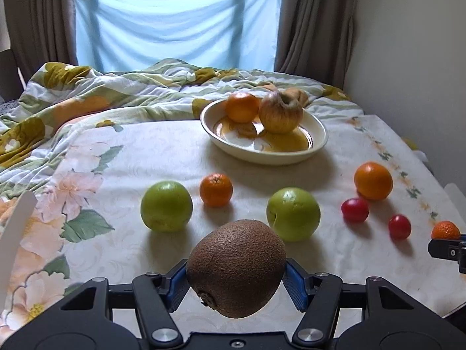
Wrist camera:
**Question:** If the green apple near (166,205) and the kiwi swapped places, would the green apple near (166,205) look bigger to the camera afterward?
**Answer:** yes

**Question:** Using top-left origin pixel coordinates, which of the kiwi or the small mandarin near (216,190) has the minimum vertical coordinate?
**Answer:** the small mandarin

**Question:** Suppose the lens is sharp at the distance of the kiwi. Is the wrinkled yellowish apple near (280,111) blurry from being in front of the focus or behind the focus?
**Answer:** behind the focus

